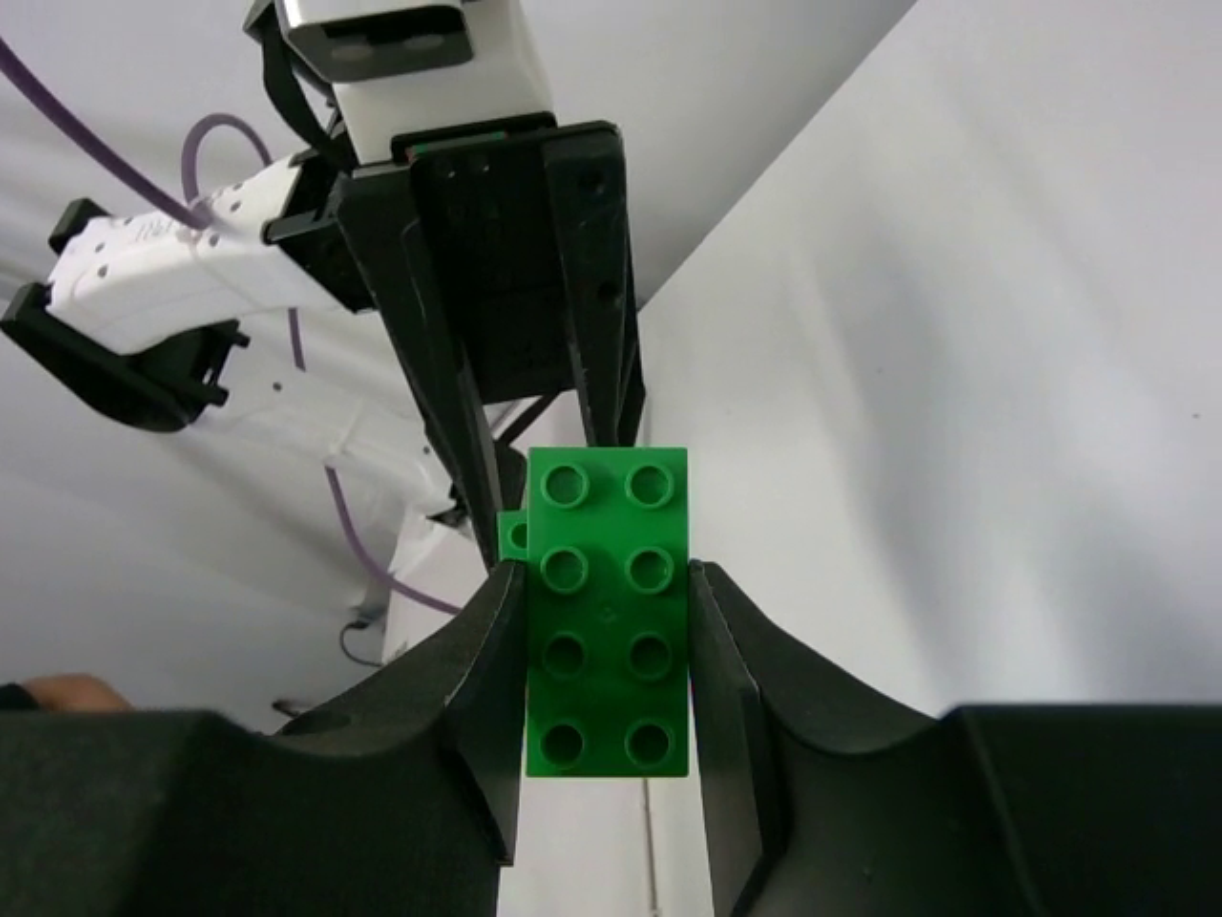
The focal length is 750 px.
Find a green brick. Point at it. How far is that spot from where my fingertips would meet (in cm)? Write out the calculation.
Where the fingertips would meet: at (610, 577), depth ≈ 14.9 cm
Green brick: at (604, 507), depth ≈ 14.6 cm
Ahead = object depth - fingertip depth = 14.6 - 14.9 = -0.3 cm
Right of the fingertips ≈ -0.1 cm
Down from the fingertips ≈ -1.4 cm
Straight-line distance = √(ahead² + right² + down²) = √((-0.3)² + (-0.1)² + (-1.4)²) = 1.4 cm
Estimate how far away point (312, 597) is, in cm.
148.9
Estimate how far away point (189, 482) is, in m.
1.218
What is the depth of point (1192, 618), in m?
0.302
